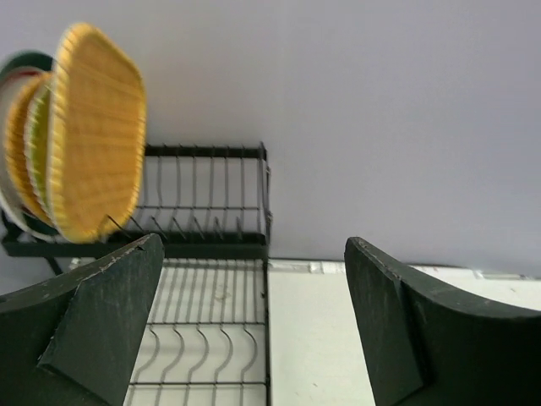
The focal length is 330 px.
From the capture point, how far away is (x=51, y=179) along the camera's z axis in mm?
254

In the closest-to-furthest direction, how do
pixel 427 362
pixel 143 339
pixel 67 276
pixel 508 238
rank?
1. pixel 427 362
2. pixel 67 276
3. pixel 143 339
4. pixel 508 238

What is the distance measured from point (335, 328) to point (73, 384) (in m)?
0.482

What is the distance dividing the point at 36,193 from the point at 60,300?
254 millimetres

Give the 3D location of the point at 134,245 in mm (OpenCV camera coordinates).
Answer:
(-49, 15, 126)

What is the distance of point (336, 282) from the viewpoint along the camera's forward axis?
0.580 meters

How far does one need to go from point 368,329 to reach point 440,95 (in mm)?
396

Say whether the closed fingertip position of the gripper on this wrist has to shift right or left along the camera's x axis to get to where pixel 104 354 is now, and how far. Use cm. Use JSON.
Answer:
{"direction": "left", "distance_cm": 4.2}

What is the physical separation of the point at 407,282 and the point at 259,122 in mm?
390

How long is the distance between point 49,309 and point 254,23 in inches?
14.89

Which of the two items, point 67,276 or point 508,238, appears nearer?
point 67,276

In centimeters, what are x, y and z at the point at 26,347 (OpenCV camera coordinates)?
(-4.8, 2.9, 6.7)

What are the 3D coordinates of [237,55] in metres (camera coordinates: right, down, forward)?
(-0.031, -0.180, 0.396)

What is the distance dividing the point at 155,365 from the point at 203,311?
0.104m

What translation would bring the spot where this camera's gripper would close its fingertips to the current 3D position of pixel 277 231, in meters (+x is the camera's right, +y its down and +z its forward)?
(0.029, 0.028, 0.444)

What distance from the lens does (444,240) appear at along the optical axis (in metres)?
0.584

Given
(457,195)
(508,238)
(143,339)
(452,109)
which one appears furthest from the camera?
(508,238)

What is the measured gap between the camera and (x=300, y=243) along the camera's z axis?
1.997 feet

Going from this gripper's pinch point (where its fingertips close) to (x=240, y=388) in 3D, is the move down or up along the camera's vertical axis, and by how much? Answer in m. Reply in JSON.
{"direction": "down", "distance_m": 0.227}

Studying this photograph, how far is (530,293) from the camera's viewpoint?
0.573m

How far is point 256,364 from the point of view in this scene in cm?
46.5

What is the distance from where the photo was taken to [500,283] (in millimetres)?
586

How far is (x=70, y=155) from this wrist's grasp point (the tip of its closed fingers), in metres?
0.211

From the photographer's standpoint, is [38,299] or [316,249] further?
[316,249]

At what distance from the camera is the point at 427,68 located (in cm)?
39.3

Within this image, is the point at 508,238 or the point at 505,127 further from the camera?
the point at 508,238

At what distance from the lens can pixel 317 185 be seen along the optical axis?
52.0cm
